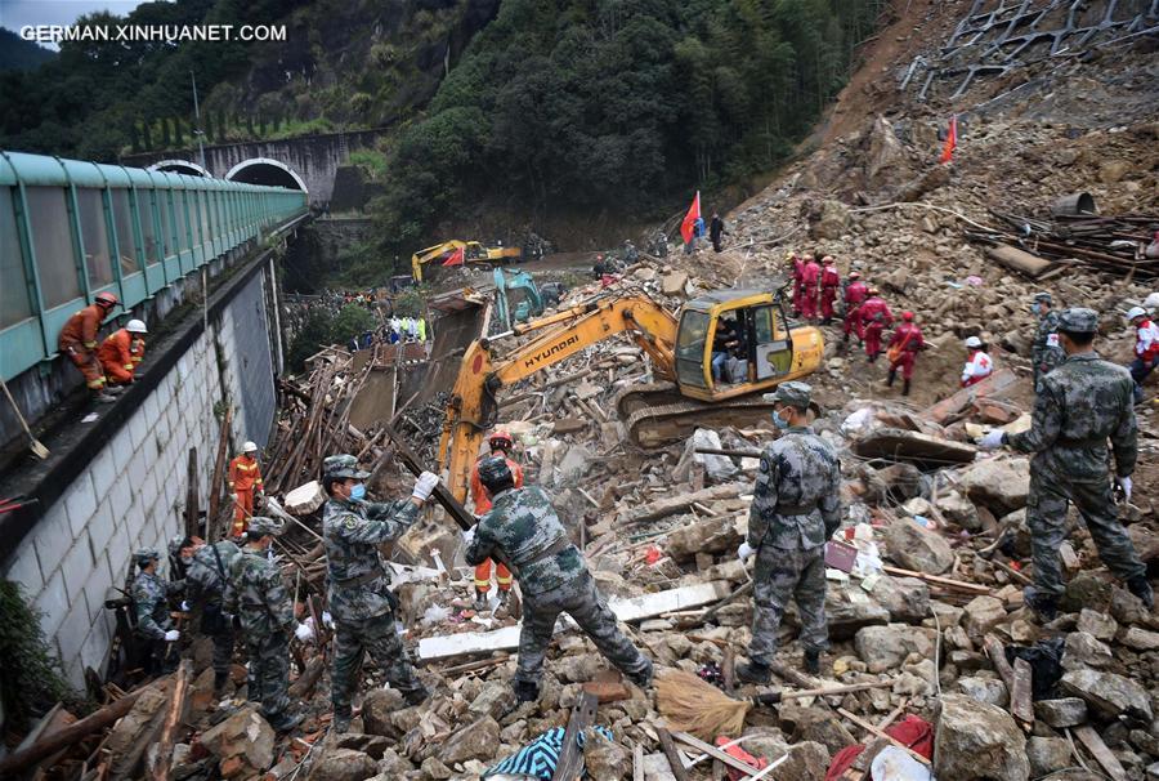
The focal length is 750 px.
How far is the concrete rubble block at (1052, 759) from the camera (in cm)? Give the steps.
Edges: (1027, 754), (1072, 754)
Physical span: about 21.1 cm
Apparent span = 1072 - 1027 = 45 px
Depth = focal length * physical span / apparent span = 750 * 21.1 / 45 = 351.7 cm
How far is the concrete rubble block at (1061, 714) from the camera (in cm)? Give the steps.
Edges: (1036, 715), (1088, 709)
Physical span: about 26.2 cm
Apparent span = sqrt((1088 - 1036)^2 + (715 - 709)^2) = 52 px
Depth = focal length * physical span / apparent span = 750 * 26.2 / 52 = 377.9 cm
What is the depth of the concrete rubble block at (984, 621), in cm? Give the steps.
Edges: (964, 627), (1001, 601)
Physical span: about 28.9 cm
Apparent span = sqrt((1001 - 964)^2 + (627 - 601)^2) = 45 px
Depth = focal length * physical span / apparent span = 750 * 28.9 / 45 = 481.7 cm
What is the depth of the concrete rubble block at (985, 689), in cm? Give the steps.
Edges: (957, 681), (1008, 696)
Physical span: about 28.9 cm
Apparent span = sqrt((1008 - 957)^2 + (696 - 681)^2) = 53 px
Depth = focal length * physical span / apparent span = 750 * 28.9 / 53 = 409.0 cm
